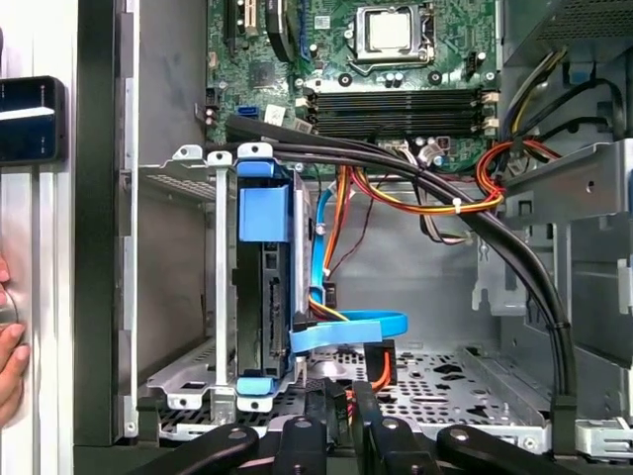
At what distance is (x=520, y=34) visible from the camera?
0.297 m

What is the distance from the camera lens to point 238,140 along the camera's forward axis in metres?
0.293

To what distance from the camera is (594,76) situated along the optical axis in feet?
1.057

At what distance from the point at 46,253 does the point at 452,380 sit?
14.71 inches

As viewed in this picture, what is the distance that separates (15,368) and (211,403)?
280 millimetres

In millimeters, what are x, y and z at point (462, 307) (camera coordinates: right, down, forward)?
(125, 56, 335)

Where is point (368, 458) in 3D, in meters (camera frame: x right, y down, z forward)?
(0.014, 0.060, 0.109)

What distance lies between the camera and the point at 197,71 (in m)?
0.324

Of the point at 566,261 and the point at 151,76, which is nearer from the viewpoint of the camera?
the point at 566,261

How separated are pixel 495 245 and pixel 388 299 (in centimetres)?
12.5

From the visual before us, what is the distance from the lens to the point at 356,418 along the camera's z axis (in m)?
0.128

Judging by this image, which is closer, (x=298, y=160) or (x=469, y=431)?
(x=469, y=431)

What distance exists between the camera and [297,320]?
0.510 ft

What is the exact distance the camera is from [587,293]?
20.5 cm

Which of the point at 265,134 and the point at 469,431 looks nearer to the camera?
the point at 469,431

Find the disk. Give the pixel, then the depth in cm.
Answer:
[269,296], 19.4 cm

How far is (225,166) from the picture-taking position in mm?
194

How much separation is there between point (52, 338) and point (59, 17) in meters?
0.307
